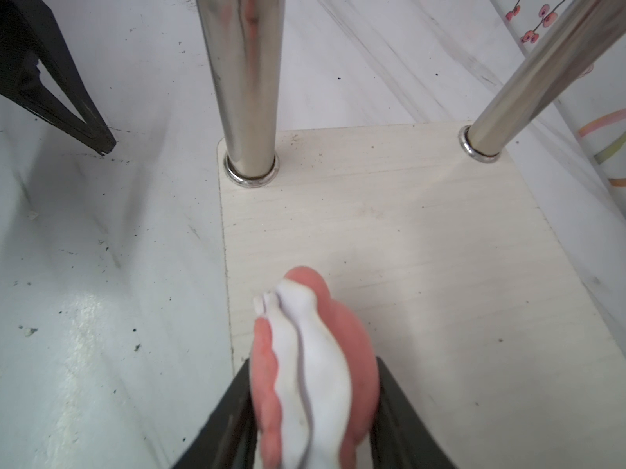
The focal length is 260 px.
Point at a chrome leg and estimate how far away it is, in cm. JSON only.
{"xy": [596, 22], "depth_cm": 11.7}
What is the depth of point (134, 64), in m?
0.254
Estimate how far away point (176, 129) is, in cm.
23.2
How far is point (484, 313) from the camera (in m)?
0.137
